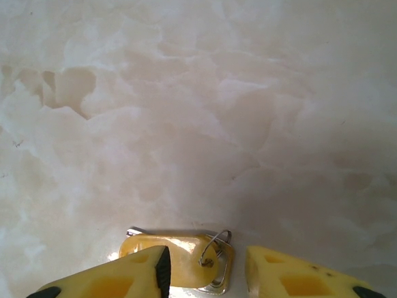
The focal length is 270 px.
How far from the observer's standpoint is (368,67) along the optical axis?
10.5 centimetres

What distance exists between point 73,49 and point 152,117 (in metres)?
0.068

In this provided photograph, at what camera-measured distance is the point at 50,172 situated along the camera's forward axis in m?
0.148

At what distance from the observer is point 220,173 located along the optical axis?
11.8cm

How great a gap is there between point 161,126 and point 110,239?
0.061 m

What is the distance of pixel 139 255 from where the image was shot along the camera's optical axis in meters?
0.082

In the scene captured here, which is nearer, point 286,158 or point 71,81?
point 286,158

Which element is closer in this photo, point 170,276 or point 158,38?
point 170,276

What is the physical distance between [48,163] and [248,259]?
0.398ft

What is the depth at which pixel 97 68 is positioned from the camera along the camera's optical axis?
14.8 centimetres

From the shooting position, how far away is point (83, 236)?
0.136 meters

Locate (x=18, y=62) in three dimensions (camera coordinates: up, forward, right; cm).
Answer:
(5.3, 16.9, -11.1)

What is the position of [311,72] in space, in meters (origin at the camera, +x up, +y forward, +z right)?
(0.032, 0.112, 0.047)

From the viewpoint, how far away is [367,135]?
10.1 cm

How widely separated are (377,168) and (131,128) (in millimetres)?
109

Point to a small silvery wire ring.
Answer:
(215, 245)

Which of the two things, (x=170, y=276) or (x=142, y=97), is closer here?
(x=170, y=276)

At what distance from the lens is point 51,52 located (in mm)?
161
